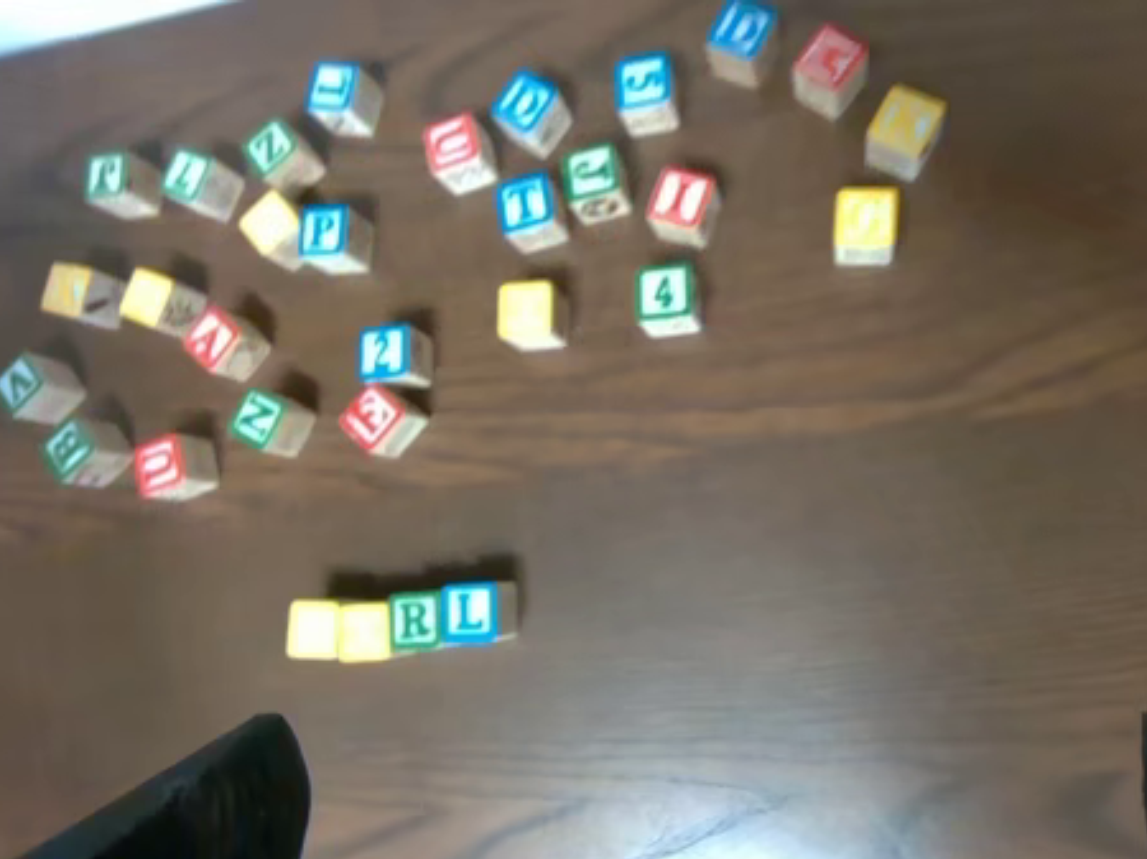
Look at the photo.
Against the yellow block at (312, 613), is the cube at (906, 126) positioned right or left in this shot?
right
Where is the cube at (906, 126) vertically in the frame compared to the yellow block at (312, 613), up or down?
up
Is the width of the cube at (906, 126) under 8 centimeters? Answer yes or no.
Yes.
